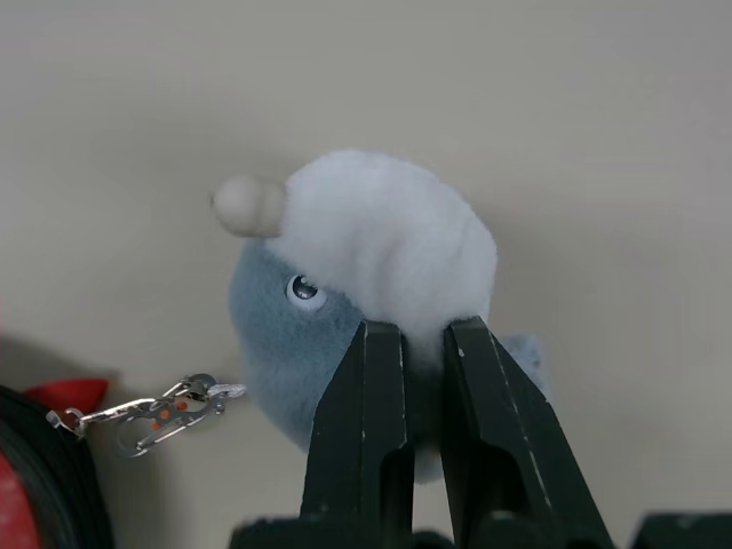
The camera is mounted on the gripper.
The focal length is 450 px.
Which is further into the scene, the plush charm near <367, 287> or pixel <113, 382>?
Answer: pixel <113, 382>
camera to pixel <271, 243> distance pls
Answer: 9.7 cm
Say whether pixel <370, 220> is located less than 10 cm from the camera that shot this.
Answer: yes
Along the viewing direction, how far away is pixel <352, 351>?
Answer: 7.8 cm
